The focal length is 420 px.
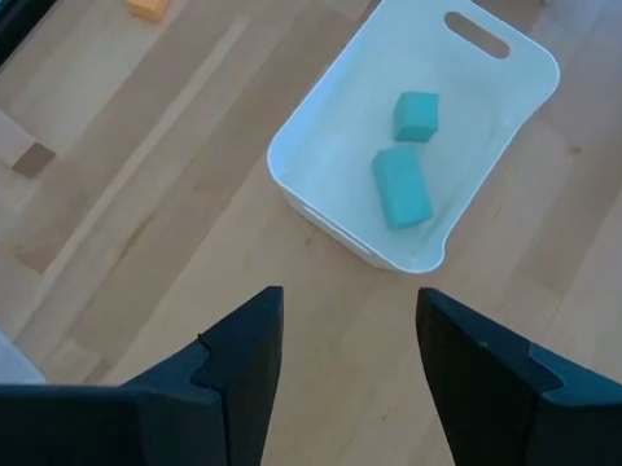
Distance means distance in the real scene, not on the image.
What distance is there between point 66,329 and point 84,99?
0.201 metres

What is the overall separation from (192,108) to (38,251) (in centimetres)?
17.8

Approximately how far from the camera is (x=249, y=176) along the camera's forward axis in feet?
1.205

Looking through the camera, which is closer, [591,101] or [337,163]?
[337,163]

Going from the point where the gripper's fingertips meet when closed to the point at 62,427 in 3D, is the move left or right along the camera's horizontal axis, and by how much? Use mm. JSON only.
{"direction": "left", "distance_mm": 31}

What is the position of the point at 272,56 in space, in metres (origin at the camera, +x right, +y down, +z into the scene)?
(-0.036, -0.164, 0.390)

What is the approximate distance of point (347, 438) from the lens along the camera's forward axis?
0.331m

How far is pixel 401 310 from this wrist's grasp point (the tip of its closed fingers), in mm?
257

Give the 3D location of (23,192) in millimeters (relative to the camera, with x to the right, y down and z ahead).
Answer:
(-244, -35, 353)

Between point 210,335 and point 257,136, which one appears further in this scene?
point 257,136

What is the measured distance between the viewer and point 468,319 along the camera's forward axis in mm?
85

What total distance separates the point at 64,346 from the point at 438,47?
39.8 centimetres

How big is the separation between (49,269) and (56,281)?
11 mm

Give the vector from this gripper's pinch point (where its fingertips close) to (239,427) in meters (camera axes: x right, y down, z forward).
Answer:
(-0.021, 0.012, -0.041)

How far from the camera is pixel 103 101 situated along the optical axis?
372 mm

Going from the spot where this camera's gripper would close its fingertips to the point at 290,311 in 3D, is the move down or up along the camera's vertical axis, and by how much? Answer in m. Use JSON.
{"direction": "down", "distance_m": 0.045}

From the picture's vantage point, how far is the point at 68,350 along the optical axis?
0.330m

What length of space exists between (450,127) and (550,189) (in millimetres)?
109

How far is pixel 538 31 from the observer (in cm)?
41.2

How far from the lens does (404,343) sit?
1.143 ft

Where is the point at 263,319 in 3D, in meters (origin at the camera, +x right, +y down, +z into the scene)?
(-0.010, 0.018, 0.086)

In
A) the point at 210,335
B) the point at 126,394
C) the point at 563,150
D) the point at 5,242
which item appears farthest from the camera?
the point at 563,150

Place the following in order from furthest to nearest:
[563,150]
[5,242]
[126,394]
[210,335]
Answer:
1. [563,150]
2. [5,242]
3. [210,335]
4. [126,394]

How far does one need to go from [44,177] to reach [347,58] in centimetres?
27.4

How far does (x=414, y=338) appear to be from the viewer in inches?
13.77

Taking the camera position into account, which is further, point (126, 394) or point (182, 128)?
point (182, 128)

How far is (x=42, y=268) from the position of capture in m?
0.341
